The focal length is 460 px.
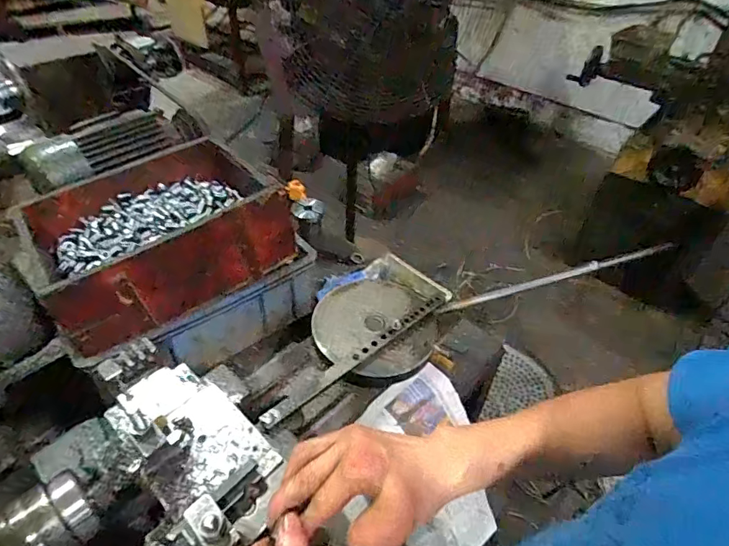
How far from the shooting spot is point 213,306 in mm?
753

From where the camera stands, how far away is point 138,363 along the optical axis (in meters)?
0.609

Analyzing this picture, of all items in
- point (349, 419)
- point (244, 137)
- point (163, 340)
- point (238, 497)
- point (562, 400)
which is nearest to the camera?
point (562, 400)

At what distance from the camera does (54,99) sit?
1.129m

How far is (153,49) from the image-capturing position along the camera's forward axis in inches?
49.24

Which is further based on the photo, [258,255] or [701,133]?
[701,133]

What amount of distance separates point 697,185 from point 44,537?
1.990m

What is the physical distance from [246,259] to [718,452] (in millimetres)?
638

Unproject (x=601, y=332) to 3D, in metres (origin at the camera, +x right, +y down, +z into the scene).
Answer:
(0.976, 0.244, 1.898)

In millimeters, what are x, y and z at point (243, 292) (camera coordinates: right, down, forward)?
(-203, 32, 776)

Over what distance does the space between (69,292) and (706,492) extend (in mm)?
669

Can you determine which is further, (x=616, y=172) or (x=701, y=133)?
(x=616, y=172)

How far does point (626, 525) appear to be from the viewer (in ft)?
0.825

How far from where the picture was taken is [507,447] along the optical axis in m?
0.359

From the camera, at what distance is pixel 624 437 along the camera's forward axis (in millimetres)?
364

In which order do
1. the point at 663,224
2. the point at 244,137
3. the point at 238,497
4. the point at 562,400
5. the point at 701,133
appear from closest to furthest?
1. the point at 562,400
2. the point at 238,497
3. the point at 701,133
4. the point at 663,224
5. the point at 244,137

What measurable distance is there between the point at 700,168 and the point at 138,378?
1873 mm

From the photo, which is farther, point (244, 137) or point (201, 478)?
point (244, 137)

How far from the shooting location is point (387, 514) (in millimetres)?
304

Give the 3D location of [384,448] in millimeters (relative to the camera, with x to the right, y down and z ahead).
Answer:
(14, 124, 329)

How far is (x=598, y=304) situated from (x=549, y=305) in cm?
21.4

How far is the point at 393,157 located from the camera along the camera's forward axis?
2416mm

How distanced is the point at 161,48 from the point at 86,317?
933mm
